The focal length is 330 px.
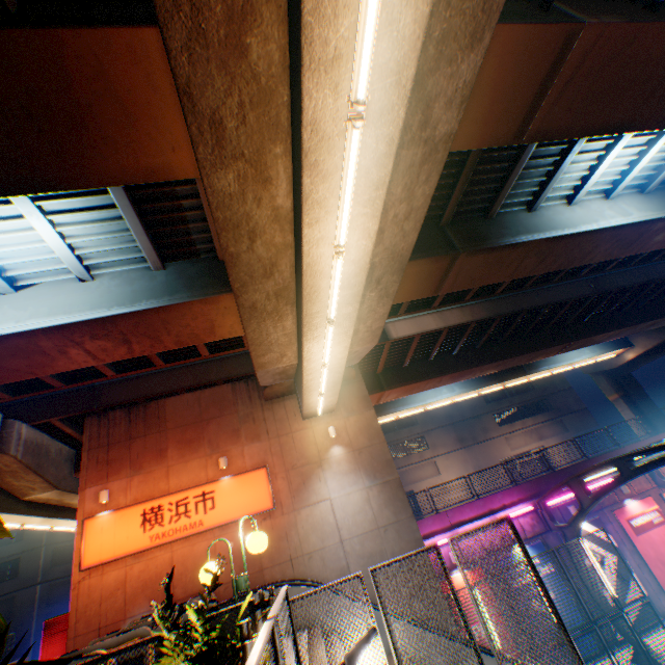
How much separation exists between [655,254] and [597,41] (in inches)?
723

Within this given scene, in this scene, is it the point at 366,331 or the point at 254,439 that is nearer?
the point at 366,331

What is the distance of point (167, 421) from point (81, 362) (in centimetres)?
590

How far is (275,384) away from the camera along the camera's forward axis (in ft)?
48.3

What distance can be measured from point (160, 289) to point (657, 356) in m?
39.8

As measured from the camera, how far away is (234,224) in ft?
20.0

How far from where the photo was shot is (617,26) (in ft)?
19.6

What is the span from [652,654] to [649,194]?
1666cm

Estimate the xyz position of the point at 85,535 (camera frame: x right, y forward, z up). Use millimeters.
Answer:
(-8842, 11914, -7279)

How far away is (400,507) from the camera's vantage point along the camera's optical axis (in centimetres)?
1333

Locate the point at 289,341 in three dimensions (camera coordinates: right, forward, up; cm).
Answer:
(-131, 1011, -27)

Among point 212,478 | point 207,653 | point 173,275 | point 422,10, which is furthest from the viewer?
point 212,478

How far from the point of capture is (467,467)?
127ft

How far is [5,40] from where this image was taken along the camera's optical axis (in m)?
3.99

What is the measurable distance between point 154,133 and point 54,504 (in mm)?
19579

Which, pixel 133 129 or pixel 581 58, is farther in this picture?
pixel 581 58

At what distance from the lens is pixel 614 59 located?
649 cm

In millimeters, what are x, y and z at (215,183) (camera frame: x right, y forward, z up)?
(-1879, 5344, 2396)

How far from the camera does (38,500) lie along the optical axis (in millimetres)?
15438

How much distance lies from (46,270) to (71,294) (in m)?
0.81

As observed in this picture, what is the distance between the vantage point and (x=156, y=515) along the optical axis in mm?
12391

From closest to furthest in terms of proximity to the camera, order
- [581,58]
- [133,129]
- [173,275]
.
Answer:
[133,129] < [581,58] < [173,275]

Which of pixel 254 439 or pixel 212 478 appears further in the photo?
pixel 254 439
